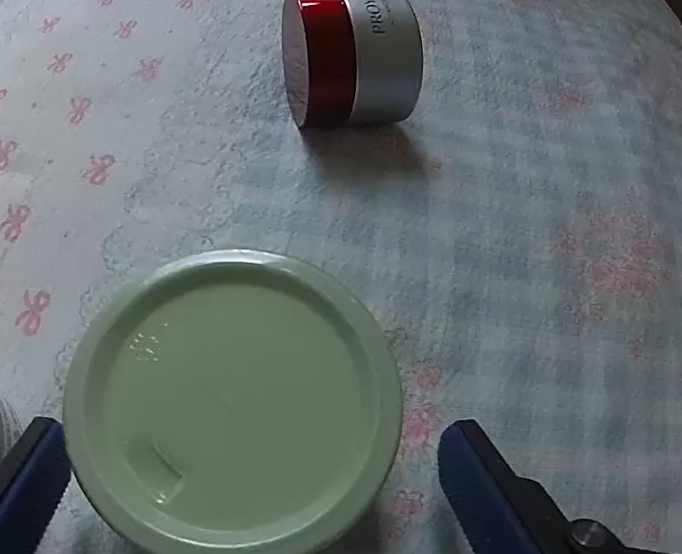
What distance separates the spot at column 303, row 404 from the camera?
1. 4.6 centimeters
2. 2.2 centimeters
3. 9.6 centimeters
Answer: 3
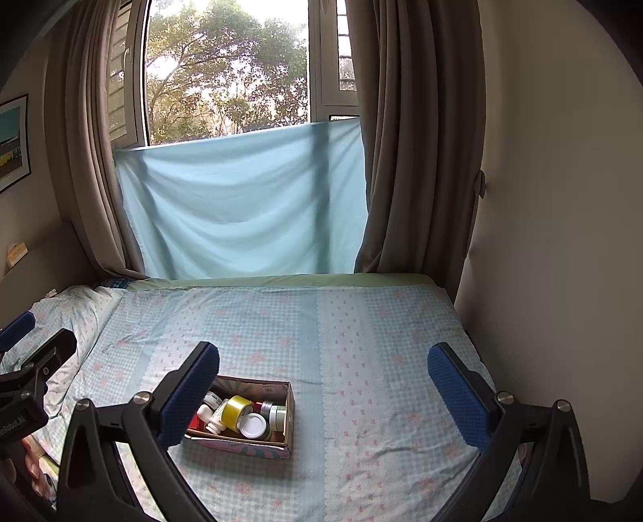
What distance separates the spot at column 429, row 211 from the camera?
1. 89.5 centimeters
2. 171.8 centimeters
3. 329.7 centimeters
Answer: 1
